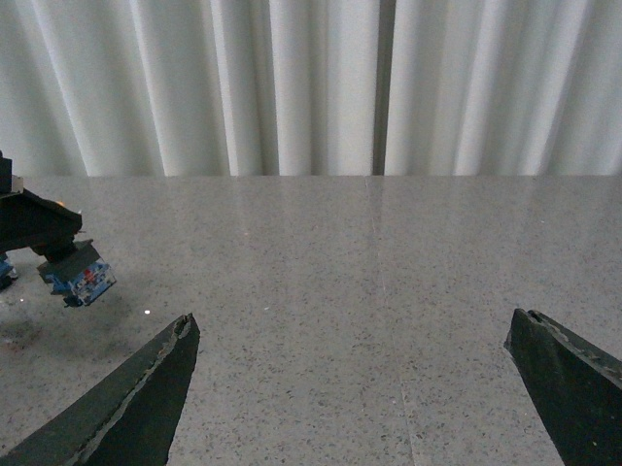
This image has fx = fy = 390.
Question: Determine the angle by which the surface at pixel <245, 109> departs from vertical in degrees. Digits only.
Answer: 0

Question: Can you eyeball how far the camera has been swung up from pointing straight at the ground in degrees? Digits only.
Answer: 61

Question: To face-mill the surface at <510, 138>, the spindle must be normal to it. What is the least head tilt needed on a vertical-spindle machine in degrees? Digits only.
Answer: 88

